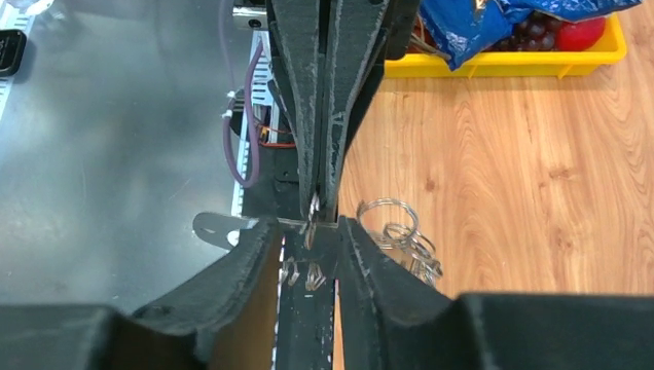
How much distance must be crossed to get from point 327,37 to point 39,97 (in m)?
0.612

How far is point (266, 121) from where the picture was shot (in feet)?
1.938

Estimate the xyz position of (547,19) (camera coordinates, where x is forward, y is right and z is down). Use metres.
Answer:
(0.554, 0.275, -0.208)

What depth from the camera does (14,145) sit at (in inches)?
22.41

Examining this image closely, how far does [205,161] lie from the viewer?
1.861ft

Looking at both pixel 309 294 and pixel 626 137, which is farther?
pixel 626 137

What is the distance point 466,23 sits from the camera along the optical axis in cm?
53.2

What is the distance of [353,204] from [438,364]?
51.1cm

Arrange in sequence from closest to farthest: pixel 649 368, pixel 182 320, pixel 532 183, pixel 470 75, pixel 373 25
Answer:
pixel 649 368
pixel 182 320
pixel 373 25
pixel 532 183
pixel 470 75

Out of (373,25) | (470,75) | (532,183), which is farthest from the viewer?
(470,75)

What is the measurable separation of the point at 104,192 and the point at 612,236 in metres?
0.632

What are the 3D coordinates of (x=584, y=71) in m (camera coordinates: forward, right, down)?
(0.602, 0.347, -0.154)

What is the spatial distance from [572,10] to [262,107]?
0.393 m

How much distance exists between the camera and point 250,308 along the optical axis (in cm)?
8.6

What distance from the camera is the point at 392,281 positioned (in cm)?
8.9

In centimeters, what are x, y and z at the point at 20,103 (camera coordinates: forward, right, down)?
(59.0, -42.9, -11.4)

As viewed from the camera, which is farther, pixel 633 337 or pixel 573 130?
pixel 573 130

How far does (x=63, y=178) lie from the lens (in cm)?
55.5

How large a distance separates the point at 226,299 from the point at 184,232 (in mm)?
483

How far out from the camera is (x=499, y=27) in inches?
21.18

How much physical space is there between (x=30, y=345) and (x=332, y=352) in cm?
49.8

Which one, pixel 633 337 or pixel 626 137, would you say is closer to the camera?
pixel 633 337

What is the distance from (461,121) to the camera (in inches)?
23.42
